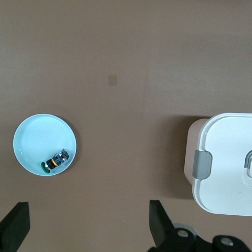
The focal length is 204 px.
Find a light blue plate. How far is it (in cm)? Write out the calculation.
Pixel: (33, 140)
Edge pixels: (13, 145), (76, 145)
Apparent size = 76 - 13 = 63 px
Physical size ≈ 18.7 cm
Depth = focal length · physical size / apparent size = 204 · 18.7 / 63 = 60.6 cm
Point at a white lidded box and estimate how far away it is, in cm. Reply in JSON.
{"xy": [228, 157], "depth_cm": 45.1}
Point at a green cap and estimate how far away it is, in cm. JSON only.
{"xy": [54, 160], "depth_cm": 57.6}
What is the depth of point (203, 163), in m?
0.45
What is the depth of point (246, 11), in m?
0.56
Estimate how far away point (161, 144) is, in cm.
60.4
